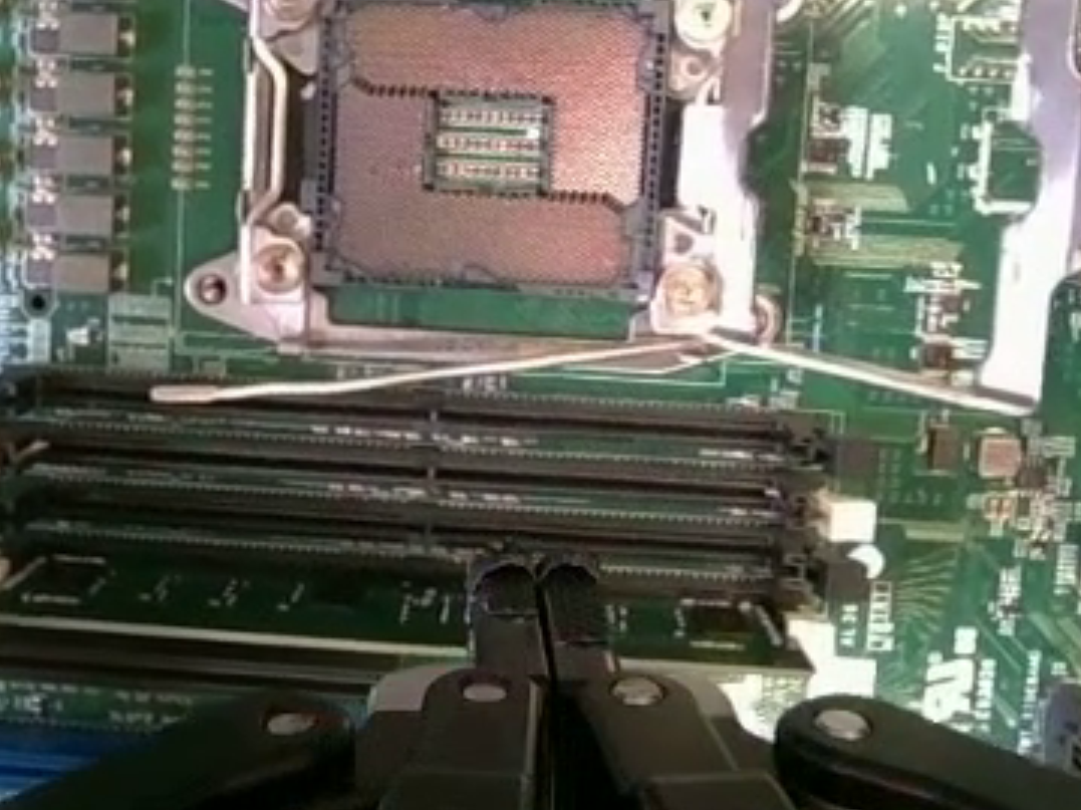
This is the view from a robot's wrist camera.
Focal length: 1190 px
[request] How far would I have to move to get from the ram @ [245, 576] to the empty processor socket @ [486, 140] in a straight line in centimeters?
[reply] roughly 8.5 centimetres
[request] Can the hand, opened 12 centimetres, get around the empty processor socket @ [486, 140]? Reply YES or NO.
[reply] YES
